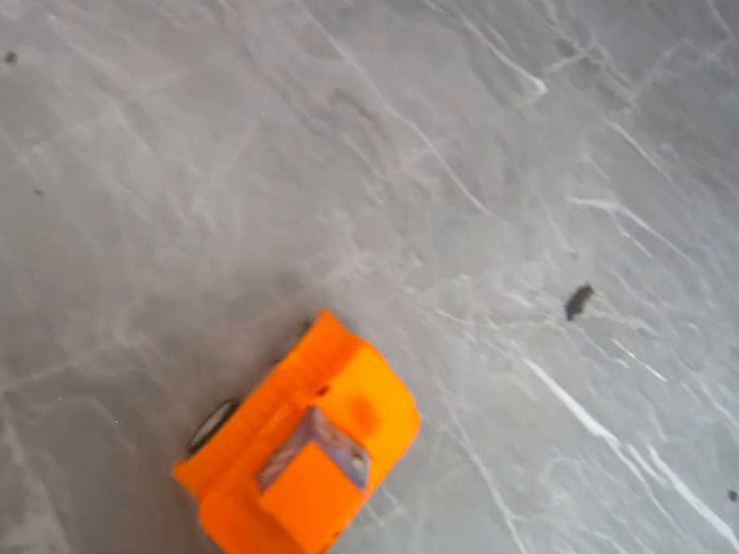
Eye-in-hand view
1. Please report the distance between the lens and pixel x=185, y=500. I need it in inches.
4.0 in.
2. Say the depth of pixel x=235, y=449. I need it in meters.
0.089 m.
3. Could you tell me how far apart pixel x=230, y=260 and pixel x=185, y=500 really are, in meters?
0.047 m.
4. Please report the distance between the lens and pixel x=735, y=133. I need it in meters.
0.166 m.
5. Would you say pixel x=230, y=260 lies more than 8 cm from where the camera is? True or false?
True.
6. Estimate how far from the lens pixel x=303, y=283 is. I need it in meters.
0.116 m.
